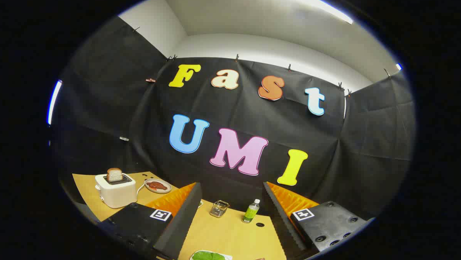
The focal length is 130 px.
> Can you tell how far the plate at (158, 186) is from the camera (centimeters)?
68.8cm
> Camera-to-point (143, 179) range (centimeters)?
72.1cm
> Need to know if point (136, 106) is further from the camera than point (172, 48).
No
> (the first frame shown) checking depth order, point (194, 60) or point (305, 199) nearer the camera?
Point (305, 199)
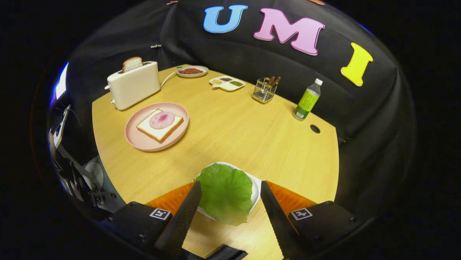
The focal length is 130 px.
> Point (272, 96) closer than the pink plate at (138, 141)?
No
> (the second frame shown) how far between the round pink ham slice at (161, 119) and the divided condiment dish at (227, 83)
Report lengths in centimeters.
40.9cm
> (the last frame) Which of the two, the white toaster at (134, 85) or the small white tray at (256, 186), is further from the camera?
The white toaster
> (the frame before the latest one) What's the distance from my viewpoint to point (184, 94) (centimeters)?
101.0cm
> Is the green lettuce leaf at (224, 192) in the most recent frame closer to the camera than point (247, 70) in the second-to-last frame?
Yes
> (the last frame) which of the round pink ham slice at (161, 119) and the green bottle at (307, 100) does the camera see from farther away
The green bottle
